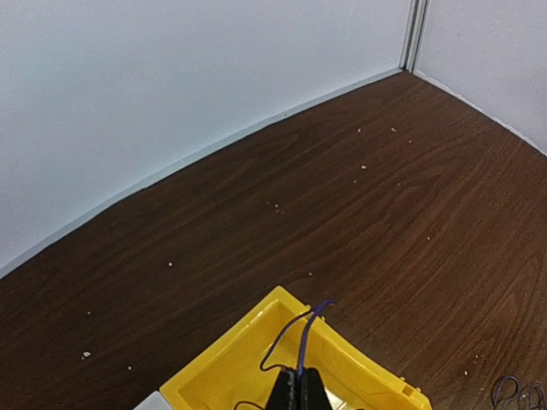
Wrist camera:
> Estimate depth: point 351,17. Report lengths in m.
0.502 metres
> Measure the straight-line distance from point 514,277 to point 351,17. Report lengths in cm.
48.6 centimetres
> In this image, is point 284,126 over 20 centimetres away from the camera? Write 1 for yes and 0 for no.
1
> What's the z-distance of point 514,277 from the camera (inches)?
12.1 inches
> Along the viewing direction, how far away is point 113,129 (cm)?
37.9 centimetres
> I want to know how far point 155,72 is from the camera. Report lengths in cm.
37.0 centimetres
